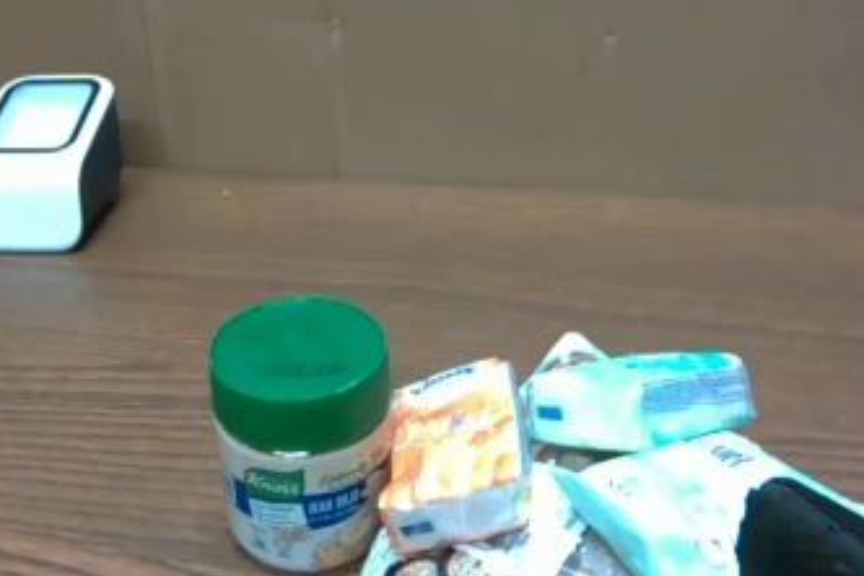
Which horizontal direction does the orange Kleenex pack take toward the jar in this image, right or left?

Left.

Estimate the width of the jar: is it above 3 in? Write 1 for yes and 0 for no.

0

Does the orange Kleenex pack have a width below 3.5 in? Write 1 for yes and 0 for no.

1

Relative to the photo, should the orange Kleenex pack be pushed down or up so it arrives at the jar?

Up.

